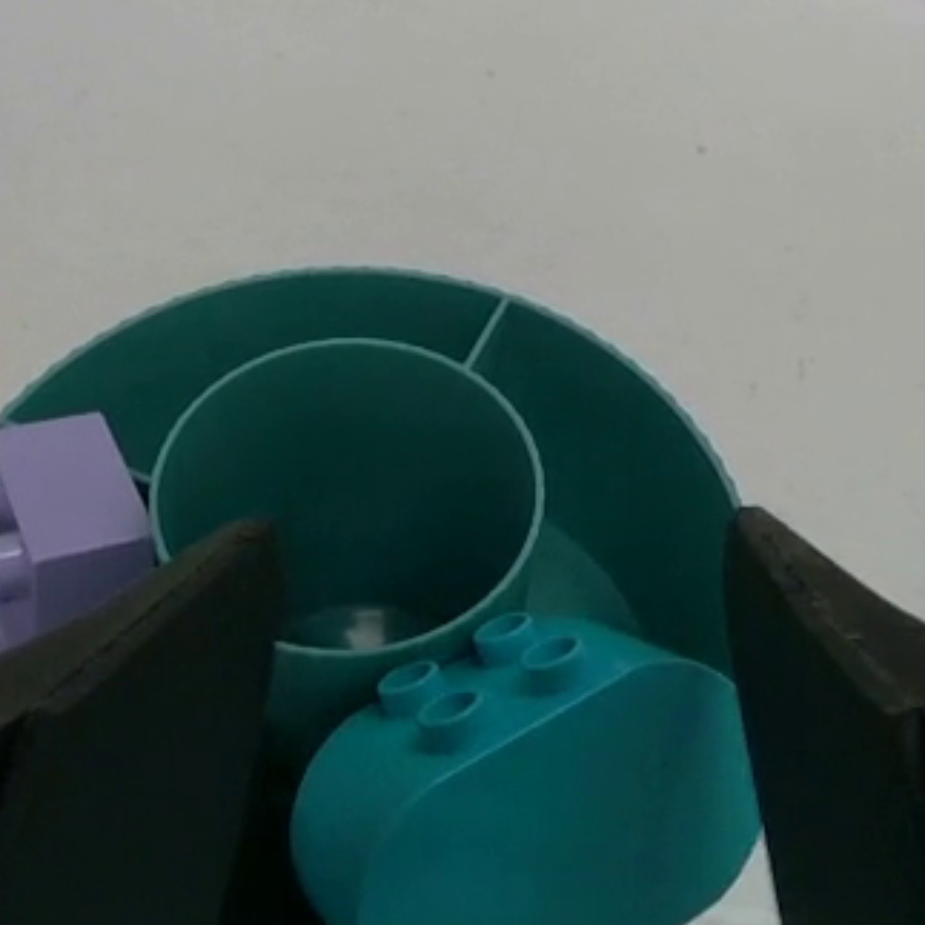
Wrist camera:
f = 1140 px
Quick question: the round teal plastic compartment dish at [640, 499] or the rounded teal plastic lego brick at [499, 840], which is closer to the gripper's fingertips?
the rounded teal plastic lego brick
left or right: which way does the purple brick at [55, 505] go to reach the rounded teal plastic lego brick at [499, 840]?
right
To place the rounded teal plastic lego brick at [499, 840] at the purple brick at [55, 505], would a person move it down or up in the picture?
up
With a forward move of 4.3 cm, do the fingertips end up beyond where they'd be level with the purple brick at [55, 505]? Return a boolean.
true
